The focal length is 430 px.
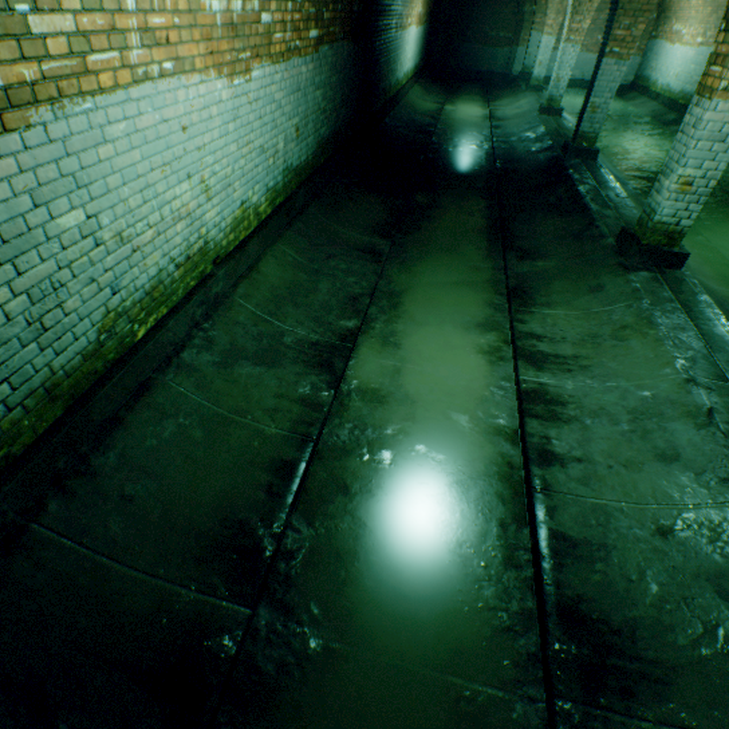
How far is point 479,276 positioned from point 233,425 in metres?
3.99

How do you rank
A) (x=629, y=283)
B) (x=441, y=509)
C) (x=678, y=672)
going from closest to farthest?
(x=678, y=672) < (x=441, y=509) < (x=629, y=283)

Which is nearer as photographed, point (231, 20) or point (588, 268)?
point (231, 20)

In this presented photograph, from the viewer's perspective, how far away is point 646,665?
2430 millimetres

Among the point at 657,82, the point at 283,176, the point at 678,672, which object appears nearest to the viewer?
the point at 678,672

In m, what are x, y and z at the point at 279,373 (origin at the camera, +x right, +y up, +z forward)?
(-0.78, -0.07, 3.91)

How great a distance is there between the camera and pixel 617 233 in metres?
6.13

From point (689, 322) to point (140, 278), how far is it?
519 centimetres

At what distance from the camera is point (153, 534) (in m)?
2.69

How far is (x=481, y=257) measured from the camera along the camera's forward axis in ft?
20.8

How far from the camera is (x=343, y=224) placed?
6.37 meters

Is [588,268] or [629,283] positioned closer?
[629,283]

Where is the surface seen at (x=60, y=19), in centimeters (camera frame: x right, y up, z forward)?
(-154, 175, 204)

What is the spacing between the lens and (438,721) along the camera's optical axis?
2311 millimetres

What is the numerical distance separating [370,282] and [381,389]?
1776 mm

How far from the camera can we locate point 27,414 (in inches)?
96.1

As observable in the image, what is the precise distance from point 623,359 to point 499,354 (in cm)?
114

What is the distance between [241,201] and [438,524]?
12.1 ft

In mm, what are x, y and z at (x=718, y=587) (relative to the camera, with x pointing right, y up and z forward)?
(2063, -1292, 2633)

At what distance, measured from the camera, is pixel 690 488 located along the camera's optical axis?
3101mm

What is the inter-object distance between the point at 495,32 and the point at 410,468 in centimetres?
2379

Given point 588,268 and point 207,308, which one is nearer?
point 207,308

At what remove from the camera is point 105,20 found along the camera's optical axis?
90.3 inches
